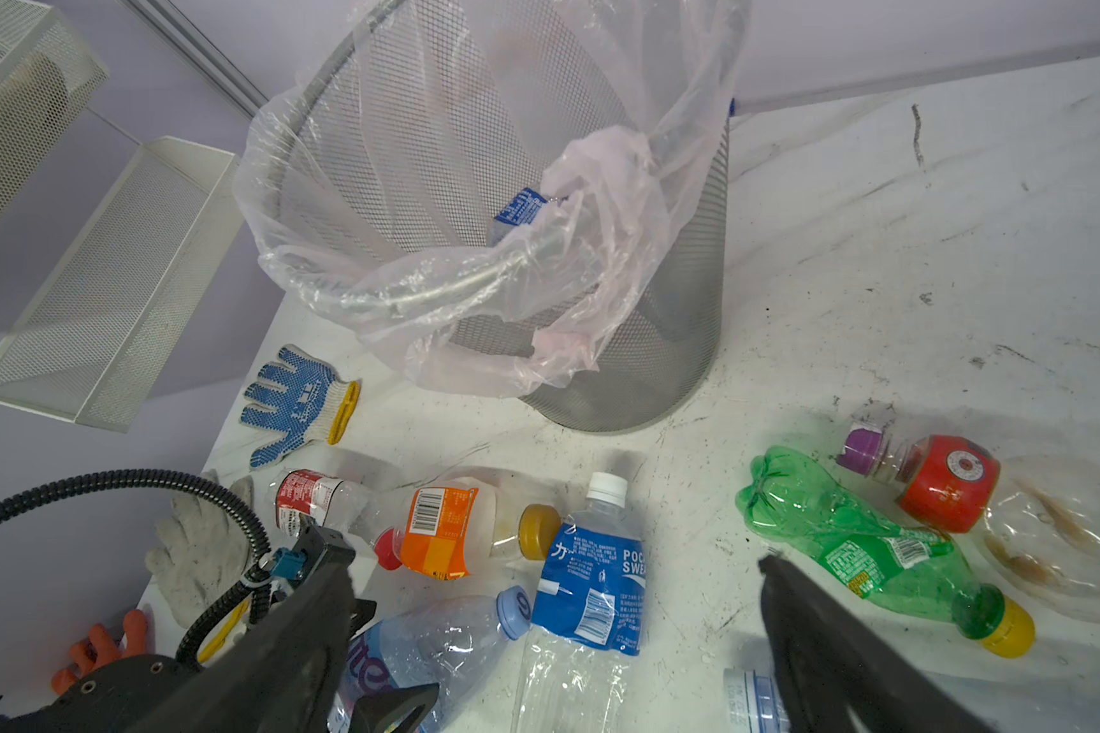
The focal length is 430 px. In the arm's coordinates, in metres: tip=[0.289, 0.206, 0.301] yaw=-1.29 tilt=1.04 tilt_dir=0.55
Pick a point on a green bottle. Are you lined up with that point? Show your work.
Green bottle: at (898, 566)
Going straight down, the gripper lands at: (700, 592)
Error right in the image ≈ 0.121 m
Error up in the image ≈ 0.011 m
Image right, in the arm's axes = (cos(yaw), sin(yaw)) = (cos(-1.29), sin(-1.29)) = (0.277, -0.961)
Image up, in the arm's axes = (-sin(yaw), cos(yaw)) = (0.961, 0.277)
Move = error right × image right + error up × image up = 0.121 × (0.277, -0.961) + 0.011 × (0.961, 0.277) = (0.044, -0.113) m
Goal = tip + move = (0.289, 0.206) + (0.044, -0.113) = (0.333, 0.093) m
Length of the move = √(0.044² + (-0.113)²) = 0.121 m
Lined up (within 0.02 m)? 0.121 ≥ 0.02, so no
